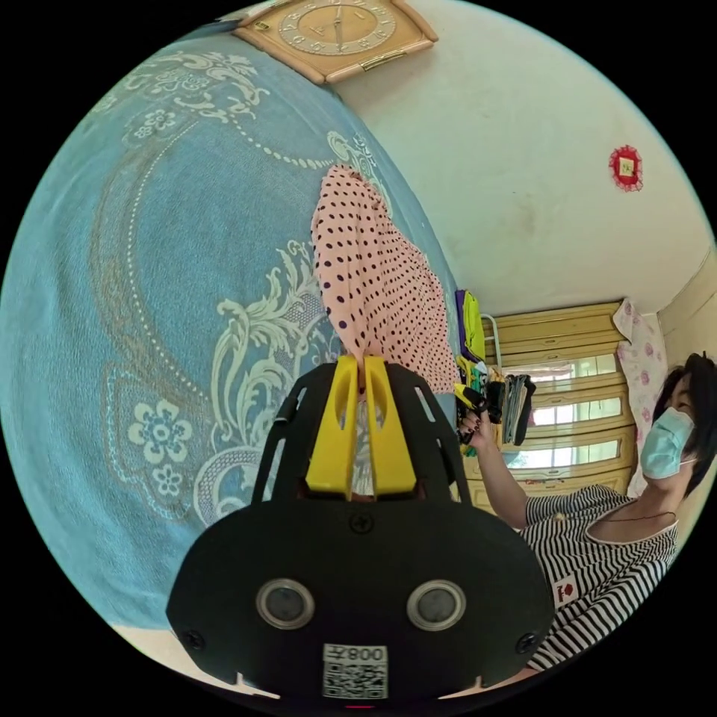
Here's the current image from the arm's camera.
Could you figure out which of pixel [332, 349] and pixel [217, 455] is farther away? Reply in plain English. Pixel [332, 349] is deeper.
Estimate how far from the lens pixel [228, 277] is. Reply in plain English. That's 10.7 cm.
I want to know how far pixel [241, 262] is from the camera. Reply in plain English. It's about 11.4 cm away.
depth check: pixel [535, 360] beyond pixel [525, 246]? yes
From this vantage point, how far off is pixel [222, 447]? Reply in plain English. Roughly 9.5 cm.
